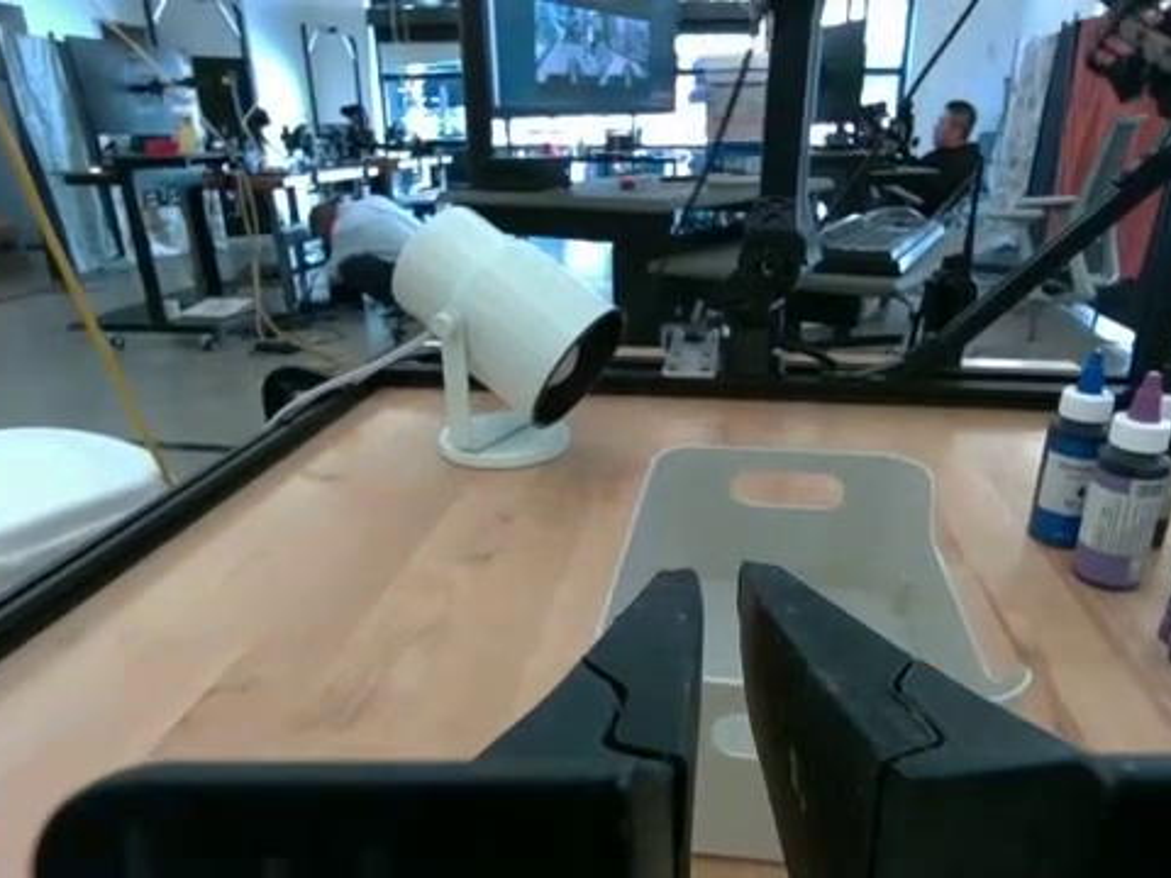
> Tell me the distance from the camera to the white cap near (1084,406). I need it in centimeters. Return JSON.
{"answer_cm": 45.4}
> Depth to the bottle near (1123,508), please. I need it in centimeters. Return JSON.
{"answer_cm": 41.8}
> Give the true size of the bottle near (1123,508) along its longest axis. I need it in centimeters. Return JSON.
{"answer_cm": 11.7}
